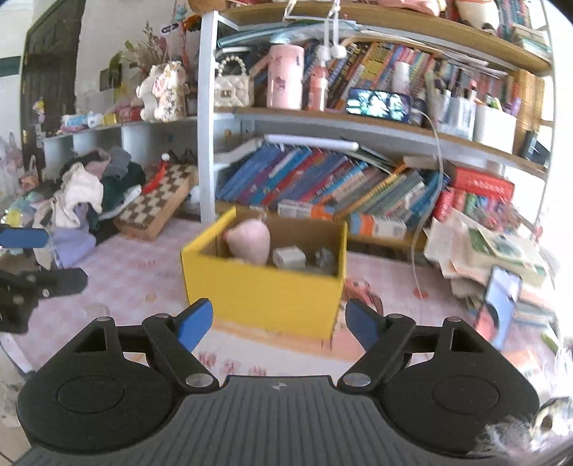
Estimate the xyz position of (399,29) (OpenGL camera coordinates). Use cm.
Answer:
(31.1, 53.5, -47.5)

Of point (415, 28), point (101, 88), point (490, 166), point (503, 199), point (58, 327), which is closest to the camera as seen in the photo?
point (58, 327)

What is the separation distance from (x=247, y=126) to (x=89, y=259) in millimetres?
665

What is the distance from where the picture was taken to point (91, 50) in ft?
3.060

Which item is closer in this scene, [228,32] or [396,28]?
[396,28]

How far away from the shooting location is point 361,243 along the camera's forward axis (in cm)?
70.9

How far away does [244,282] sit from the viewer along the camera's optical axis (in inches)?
14.38

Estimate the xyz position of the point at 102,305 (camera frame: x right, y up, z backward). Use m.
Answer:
(-0.322, -0.124, -0.405)

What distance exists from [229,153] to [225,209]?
0.530 ft

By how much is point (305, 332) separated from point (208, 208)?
19.09 inches

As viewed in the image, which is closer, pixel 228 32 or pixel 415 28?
pixel 415 28

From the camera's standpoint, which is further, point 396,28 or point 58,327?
point 396,28

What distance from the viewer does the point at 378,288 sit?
1.683 feet

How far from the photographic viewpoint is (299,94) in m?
0.561

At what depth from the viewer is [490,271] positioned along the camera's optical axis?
0.395 m

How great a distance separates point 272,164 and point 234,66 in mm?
299

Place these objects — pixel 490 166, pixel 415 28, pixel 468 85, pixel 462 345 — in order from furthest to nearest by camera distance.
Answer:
pixel 490 166, pixel 415 28, pixel 468 85, pixel 462 345

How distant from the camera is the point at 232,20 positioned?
56.3 cm

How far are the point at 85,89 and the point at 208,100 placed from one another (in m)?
1.129

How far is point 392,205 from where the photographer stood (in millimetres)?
658

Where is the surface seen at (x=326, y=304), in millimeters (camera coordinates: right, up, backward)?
(65, -89, -349)

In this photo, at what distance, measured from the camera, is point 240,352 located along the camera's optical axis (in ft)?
1.169

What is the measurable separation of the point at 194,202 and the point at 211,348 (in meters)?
0.559
